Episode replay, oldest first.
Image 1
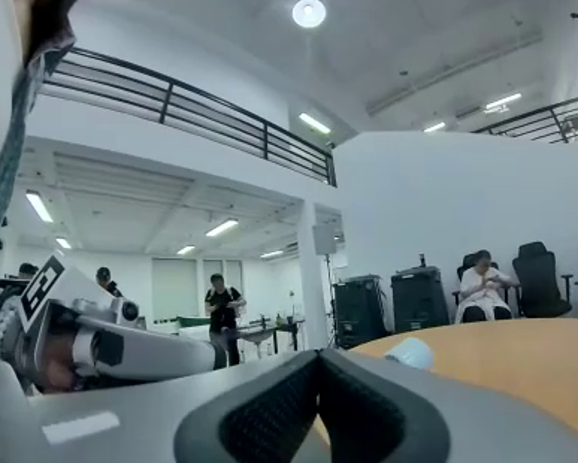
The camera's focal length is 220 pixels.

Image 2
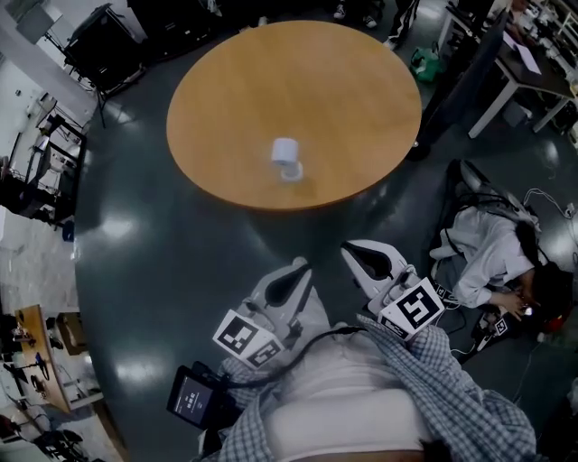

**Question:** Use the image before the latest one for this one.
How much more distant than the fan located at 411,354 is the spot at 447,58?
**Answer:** Roughly 3.21 m

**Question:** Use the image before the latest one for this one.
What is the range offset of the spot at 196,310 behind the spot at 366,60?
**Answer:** Roughly 2.54 m

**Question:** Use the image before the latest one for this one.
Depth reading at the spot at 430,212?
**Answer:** Roughly 2.47 m

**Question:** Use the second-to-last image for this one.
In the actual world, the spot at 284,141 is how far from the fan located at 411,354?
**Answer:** Roughly 3.36 m

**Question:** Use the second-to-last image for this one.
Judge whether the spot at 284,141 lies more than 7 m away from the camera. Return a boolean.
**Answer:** False

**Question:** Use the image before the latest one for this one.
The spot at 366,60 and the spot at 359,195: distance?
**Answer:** Roughly 3.04 m

